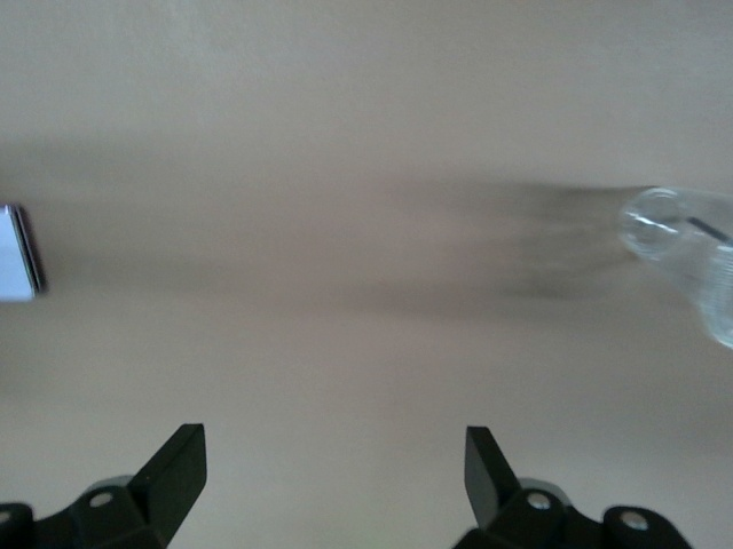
the surface at (586, 262) to the surface at (246, 263) straight line (mm): 308
camera range to the surface at (217, 288) (mm): 414
the surface at (656, 205) depth (mm): 377
the surface at (465, 193) depth (mm): 377
the surface at (239, 31) distance from lens (mm): 336
the surface at (586, 262) depth (from camera) (mm): 398
the surface at (474, 182) depth from viewpoint (mm): 374
